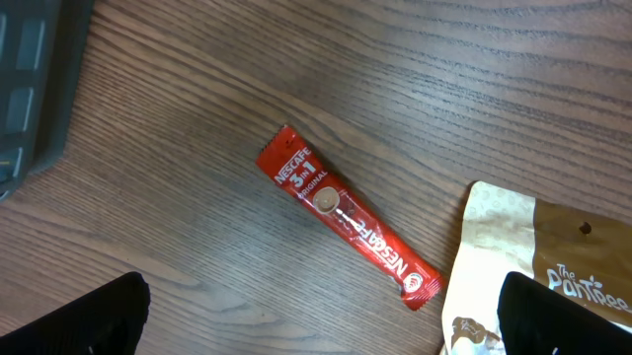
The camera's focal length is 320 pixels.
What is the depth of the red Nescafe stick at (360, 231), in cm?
22.2
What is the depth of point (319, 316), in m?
0.250
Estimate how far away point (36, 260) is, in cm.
26.2
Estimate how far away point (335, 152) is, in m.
0.213
